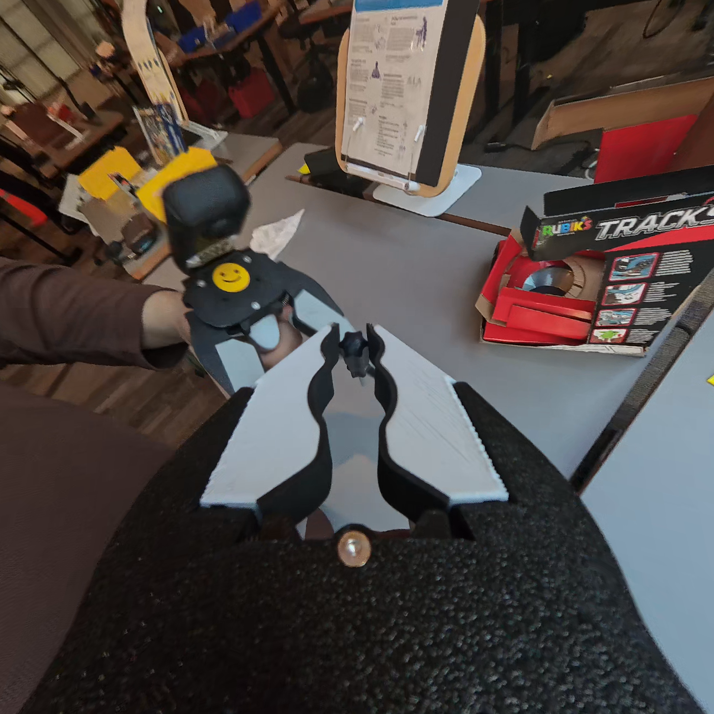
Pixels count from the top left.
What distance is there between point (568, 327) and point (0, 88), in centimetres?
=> 772 cm
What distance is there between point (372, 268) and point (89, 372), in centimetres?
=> 256 cm
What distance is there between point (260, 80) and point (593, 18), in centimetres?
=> 329 cm
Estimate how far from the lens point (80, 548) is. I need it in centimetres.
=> 17 cm
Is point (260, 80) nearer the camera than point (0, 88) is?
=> Yep
